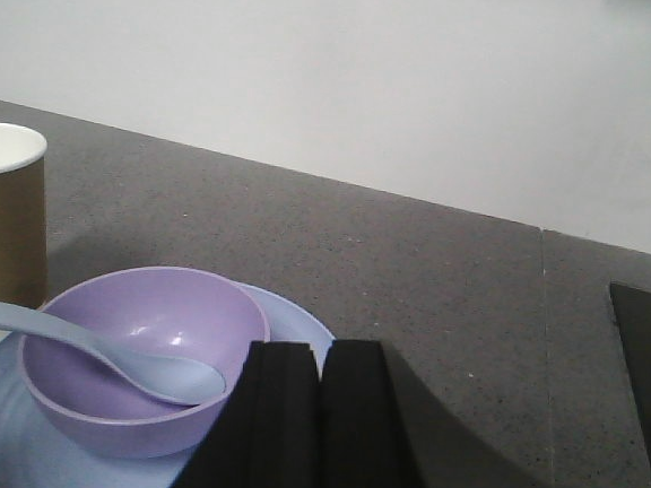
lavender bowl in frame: Yes
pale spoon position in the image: (95, 346)
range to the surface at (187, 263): 49.5 cm
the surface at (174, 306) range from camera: 37.4 cm
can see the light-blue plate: Yes
